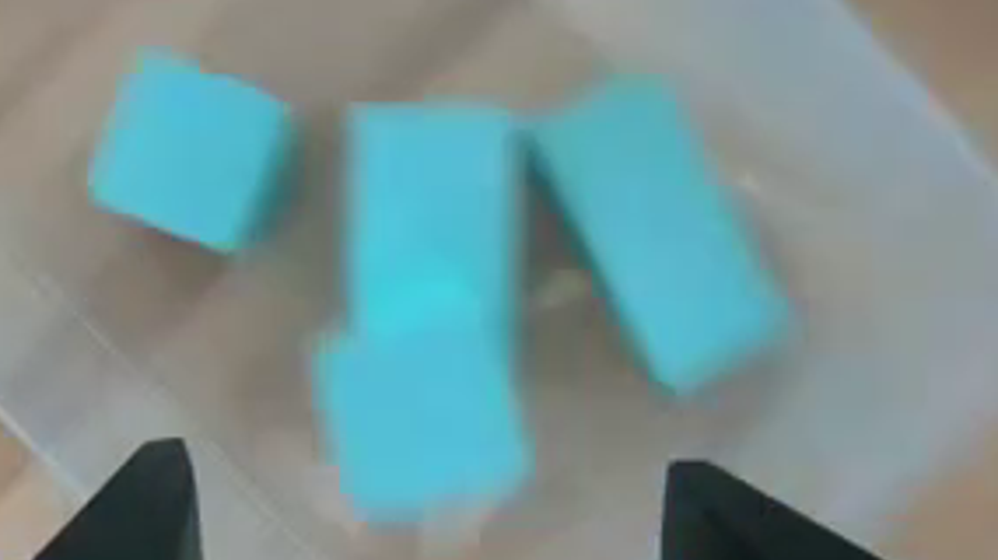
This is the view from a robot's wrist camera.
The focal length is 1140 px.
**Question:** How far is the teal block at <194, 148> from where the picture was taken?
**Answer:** The depth is 21.8 cm.

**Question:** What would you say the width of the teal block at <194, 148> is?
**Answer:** Around 3.4 cm across.

